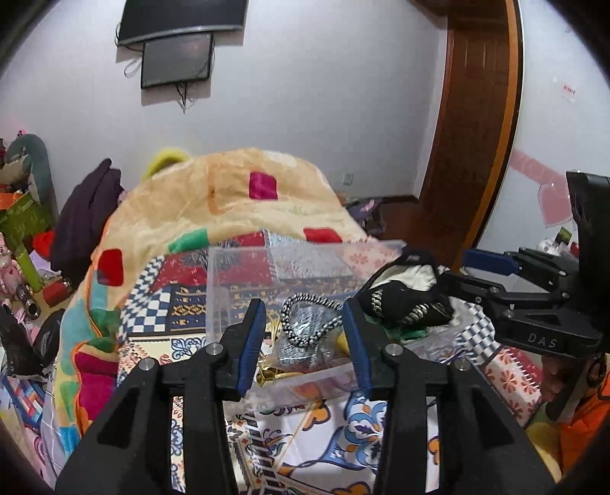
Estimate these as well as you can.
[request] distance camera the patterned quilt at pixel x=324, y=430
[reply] Roughly 15.8 centimetres from the viewpoint.
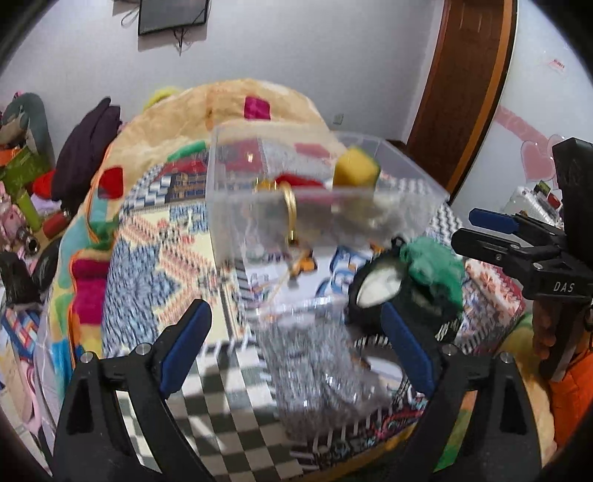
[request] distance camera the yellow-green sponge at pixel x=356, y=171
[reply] Roughly 17.5 centimetres from the viewpoint.
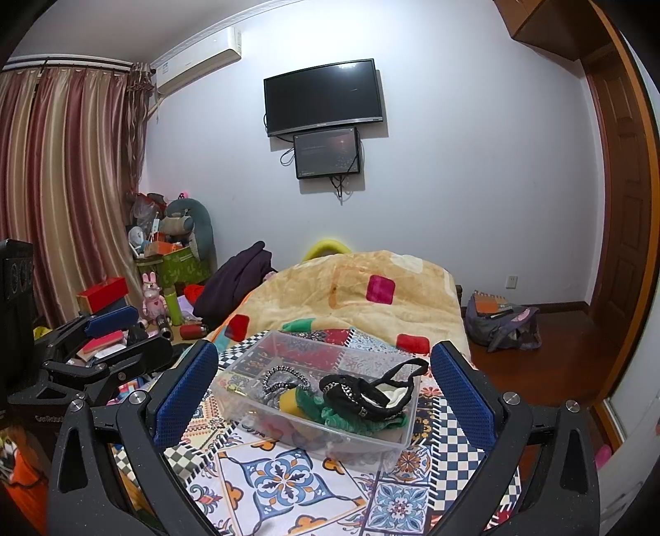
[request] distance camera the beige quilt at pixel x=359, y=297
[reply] Roughly 76.8 centimetres from the viewpoint.
